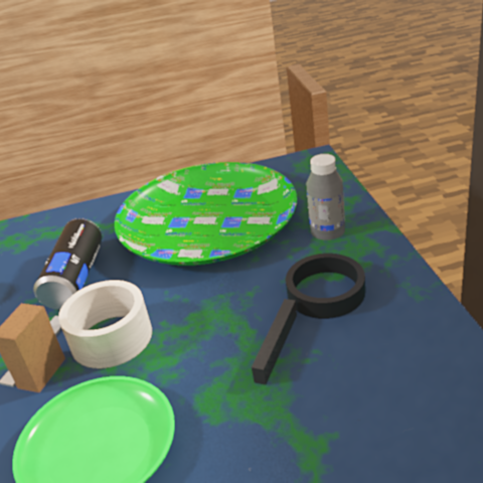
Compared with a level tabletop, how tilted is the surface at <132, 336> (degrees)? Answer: 90°.
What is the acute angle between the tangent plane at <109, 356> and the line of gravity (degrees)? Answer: 0°.
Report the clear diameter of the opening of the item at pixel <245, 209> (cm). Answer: 24.8 cm.
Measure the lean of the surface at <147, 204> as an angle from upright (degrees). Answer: 60°.
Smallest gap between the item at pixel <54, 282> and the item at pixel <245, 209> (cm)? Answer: 1.9 cm.
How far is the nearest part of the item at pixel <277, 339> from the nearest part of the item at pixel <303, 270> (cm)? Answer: 0.5 cm.
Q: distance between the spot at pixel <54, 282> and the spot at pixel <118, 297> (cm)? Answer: 8.1 cm.
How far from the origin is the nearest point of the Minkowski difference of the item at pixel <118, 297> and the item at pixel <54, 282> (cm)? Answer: 3.0 cm.
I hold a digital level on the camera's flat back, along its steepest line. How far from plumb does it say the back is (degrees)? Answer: 34°.
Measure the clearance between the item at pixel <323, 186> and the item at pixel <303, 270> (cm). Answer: 6.1 cm.
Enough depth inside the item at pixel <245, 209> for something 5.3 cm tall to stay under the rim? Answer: No.
